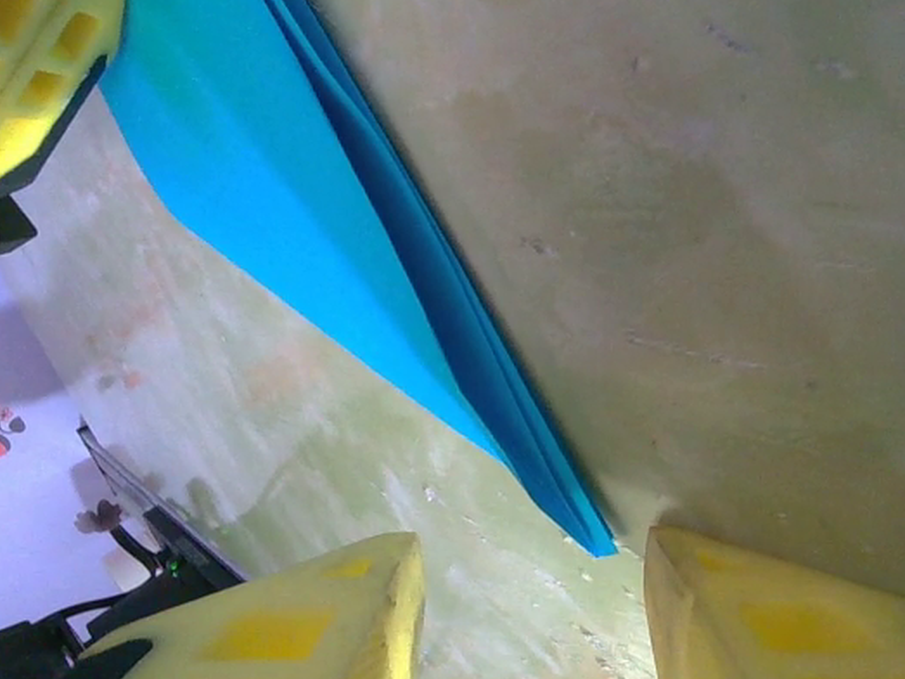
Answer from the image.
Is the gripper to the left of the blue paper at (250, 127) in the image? no
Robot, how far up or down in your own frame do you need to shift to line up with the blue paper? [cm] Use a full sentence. To bring the jaws onto the blue paper vertically in the wrist view, the gripper should travel 5.1 centimeters up.
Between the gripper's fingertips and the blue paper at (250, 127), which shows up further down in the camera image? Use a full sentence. In the camera image, the gripper's fingertips appear further down.
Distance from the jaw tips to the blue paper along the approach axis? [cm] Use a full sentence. The blue paper lies ahead of the gripper tips, along the gripper axis, by 4.6 centimeters.
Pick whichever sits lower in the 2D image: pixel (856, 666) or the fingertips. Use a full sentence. In the 2D image, pixel (856, 666) appears lower than the fingertips.
